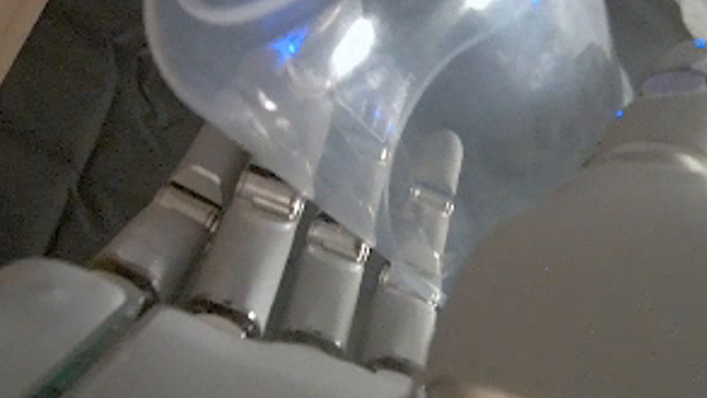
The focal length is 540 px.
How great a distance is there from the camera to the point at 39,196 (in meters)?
0.430

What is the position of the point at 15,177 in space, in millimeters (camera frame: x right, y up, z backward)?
(-267, 15, -424)

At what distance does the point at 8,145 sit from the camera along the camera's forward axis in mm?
422

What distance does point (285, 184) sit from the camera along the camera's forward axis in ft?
0.392

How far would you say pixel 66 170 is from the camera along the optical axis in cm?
43.8

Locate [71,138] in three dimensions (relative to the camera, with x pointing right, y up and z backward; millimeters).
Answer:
(-232, 45, -440)

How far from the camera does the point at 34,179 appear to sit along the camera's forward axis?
0.429m

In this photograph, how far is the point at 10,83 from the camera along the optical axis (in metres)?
0.423

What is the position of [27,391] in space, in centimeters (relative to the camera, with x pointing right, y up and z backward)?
(-3.7, -2.0, -6.0)

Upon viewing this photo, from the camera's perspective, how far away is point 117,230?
1.484 feet

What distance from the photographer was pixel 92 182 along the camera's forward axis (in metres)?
0.447

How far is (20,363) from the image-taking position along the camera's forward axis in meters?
0.062
